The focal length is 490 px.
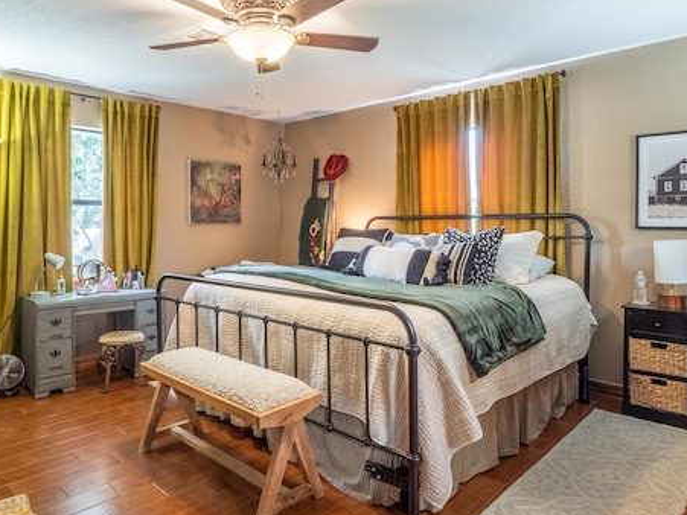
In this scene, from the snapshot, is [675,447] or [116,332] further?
[116,332]

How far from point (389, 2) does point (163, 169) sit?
282cm

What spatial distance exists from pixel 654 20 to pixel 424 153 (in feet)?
5.97

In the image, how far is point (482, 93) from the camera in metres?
4.01

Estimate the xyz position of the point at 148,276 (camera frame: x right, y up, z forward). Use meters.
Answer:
(-1.79, -0.17, 4.35)

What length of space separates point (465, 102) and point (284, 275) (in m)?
2.17

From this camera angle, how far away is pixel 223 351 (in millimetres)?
2918

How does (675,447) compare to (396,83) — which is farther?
(396,83)

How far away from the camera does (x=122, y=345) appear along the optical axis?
3.60 meters

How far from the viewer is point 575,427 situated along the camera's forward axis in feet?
10.2

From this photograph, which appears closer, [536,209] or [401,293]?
[401,293]

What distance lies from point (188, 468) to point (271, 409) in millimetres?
891

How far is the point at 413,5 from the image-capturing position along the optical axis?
2586mm

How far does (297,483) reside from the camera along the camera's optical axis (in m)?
2.36

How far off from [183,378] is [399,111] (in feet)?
10.5

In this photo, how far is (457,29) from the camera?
2.96 metres

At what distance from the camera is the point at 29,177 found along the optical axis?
357 cm

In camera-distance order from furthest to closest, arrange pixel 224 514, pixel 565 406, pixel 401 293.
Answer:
pixel 565 406, pixel 401 293, pixel 224 514

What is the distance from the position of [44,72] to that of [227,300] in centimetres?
240

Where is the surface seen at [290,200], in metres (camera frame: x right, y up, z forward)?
(-0.63, 0.67, 5.65)

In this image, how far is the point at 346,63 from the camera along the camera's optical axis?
3522 millimetres

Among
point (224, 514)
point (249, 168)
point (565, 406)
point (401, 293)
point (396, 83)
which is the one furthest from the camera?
point (249, 168)

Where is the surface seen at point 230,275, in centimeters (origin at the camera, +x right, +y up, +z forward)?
(-78, -12, 332)
